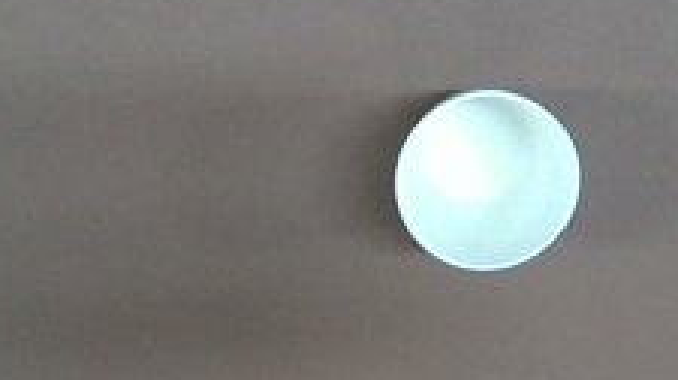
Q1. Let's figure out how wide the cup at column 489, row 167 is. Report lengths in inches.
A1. 3.2 inches

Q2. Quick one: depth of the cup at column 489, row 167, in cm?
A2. 55.3 centimetres

